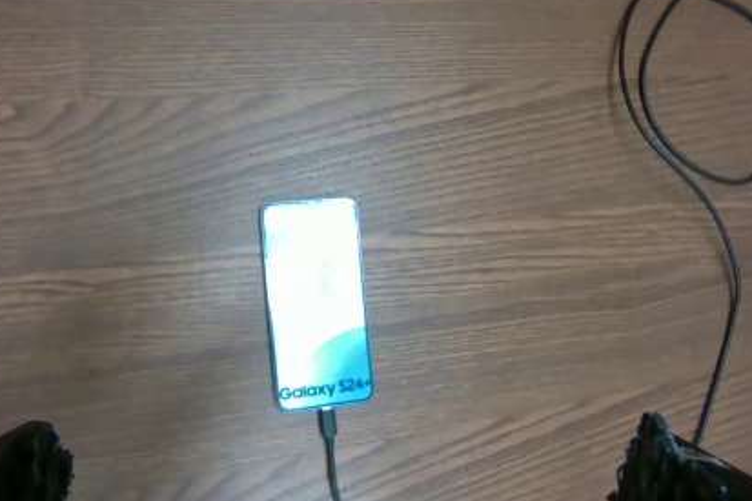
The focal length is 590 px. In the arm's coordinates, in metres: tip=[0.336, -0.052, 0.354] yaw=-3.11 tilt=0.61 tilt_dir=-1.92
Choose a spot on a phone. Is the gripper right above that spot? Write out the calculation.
Phone: at (312, 263)
Spot straight below the gripper: (228, 337)
Offset right in the picture ≈ 0.062 m
Offset up in the picture ≈ 0.057 m
Picture right, in the arm's axes = (cos(yaw), sin(yaw)) = (cos(-3.11), sin(-3.11)) = (-1.000, -0.032)
Picture up, in the arm's axes = (-sin(yaw), cos(yaw)) = (0.032, -1.000)
Move = offset right · picture right + offset up · picture up = 0.062 · (-1.000, -0.032) + 0.057 · (0.032, -1.000) = (-0.060, -0.059) m
Goal = tip + move = (0.336, -0.052) + (-0.060, -0.059) = (0.276, -0.111) m
Length of the move = √((-0.060)² + (-0.059)²) = 0.084 m
Lined up (within 0.02 m)? 0.084 ≥ 0.02, so no
